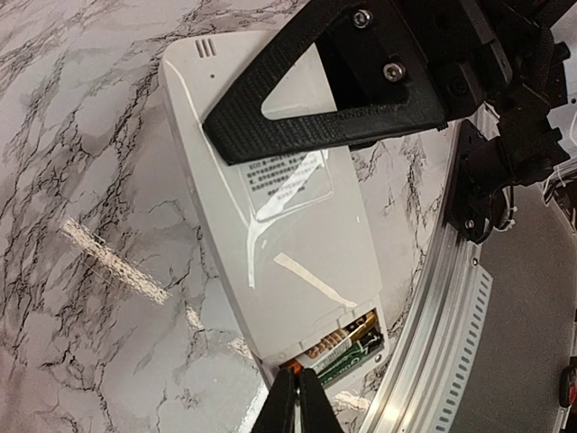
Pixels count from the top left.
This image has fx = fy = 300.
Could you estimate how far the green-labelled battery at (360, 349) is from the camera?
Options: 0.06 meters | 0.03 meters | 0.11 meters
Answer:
0.11 meters
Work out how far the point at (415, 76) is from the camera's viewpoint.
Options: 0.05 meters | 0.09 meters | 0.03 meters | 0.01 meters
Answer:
0.09 meters
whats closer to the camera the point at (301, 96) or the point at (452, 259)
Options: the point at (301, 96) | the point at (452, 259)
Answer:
the point at (301, 96)
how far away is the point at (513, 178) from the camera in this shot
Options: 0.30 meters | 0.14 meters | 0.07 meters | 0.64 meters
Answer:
0.30 meters
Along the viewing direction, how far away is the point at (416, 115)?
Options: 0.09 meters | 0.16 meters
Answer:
0.09 meters
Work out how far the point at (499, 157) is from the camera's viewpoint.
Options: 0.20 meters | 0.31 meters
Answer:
0.31 meters
